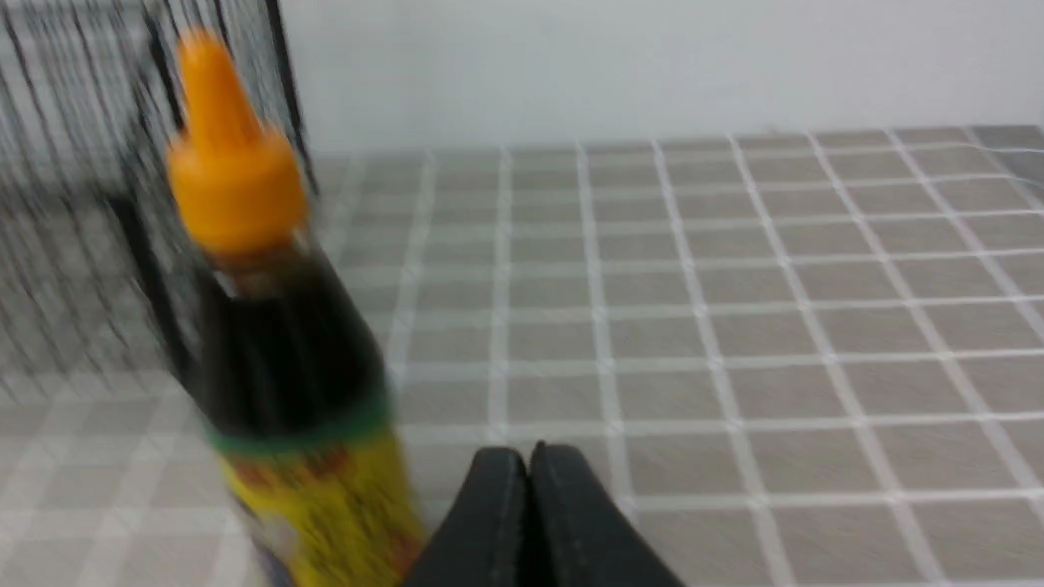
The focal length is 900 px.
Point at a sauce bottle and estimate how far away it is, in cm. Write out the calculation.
Location: (291, 371)
Endpoints: (199, 354), (352, 302)
Span in pixels = sqrt((352 - 199)^2 + (354 - 302)^2) = 162 px
Actual span: about 4.4 cm
Distance from the camera = focal length * actual span / span in pixels = 900 * 4.4 / 162 = 24.4 cm
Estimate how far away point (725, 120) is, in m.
0.581
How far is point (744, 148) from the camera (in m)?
0.571
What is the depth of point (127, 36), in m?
0.547
